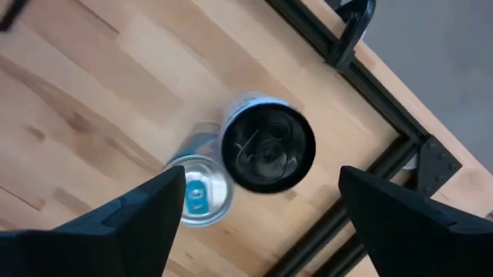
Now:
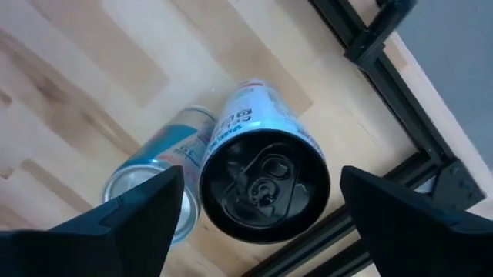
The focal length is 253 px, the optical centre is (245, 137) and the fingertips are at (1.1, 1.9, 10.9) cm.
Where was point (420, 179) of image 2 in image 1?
[405, 158]
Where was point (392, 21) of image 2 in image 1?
[357, 32]
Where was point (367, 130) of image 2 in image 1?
[354, 123]
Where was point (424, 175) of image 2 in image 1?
[407, 153]
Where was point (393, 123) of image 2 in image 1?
[374, 114]
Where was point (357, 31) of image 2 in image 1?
[331, 43]
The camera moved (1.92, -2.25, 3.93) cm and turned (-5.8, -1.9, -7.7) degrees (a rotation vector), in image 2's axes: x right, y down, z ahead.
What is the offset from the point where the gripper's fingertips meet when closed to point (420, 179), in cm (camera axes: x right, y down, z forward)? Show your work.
In image 1: (405, 158)
Lens distortion: small
Without the rotation = (405, 158) rotated by (5.8, 1.9, 7.7) degrees = (413, 155)
Disparity in y = 155 - 179 = -24 px
Pixels from centre = 155 - 137 = 18 px
Depth = (focal length * move down - pixels from centre * move ahead) / disparity = (253 * (-2.25) - 18 * 3.93) / (-24) = (-569.25 - 70.74) / (-24) = -639.99 / (-24) = 26.7 cm
Right of the camera ~ 18.7 cm
Down from the camera ~ 4.5 cm
Offset = (right, down, depth) - fingertips = (18.7, 4.5, 26.7) - (1.1, 1.9, 10.9) = (17.6, 2.6, 15.8) cm
Is that point where the fingertips would close? no
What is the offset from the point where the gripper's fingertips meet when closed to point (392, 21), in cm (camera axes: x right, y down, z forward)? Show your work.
In image 1: (357, 32)
Lens distortion: small
Without the rotation = (357, 32) rotated by (5.8, 1.9, 7.7) degrees = (388, 16)
Disparity in y = 16 - 21 = -5 px, too small to triangulate
Depth ~ 19.4 cm
Right of the camera ~ 11.4 cm
Down from the camera ~ -9.0 cm
Offset = (right, down, depth) - fingertips = (11.4, -9.0, 19.4) - (1.1, 1.9, 10.9) = (10.3, -10.9, 8.5) cm
Is that point where the fingertips would close? no
